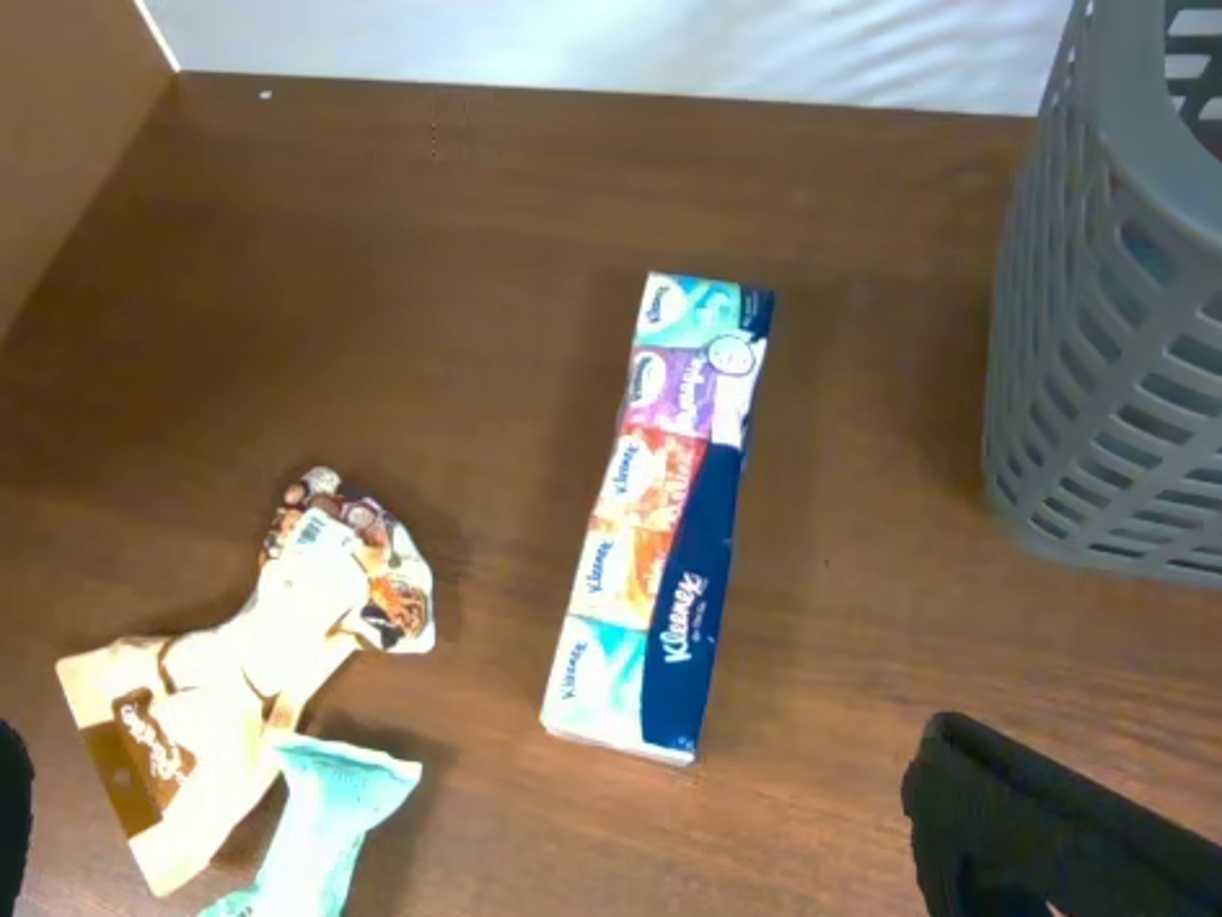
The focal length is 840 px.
If the long tissue pack and the teal packet at (353, 786) were both pushed leftward across the camera's view, which of the long tissue pack or the teal packet at (353, 786) would be in the lead?
the teal packet
Passing an item from the spot of the long tissue pack to the spot of the teal packet at (353, 786), which image direction does it move: left or right?
left
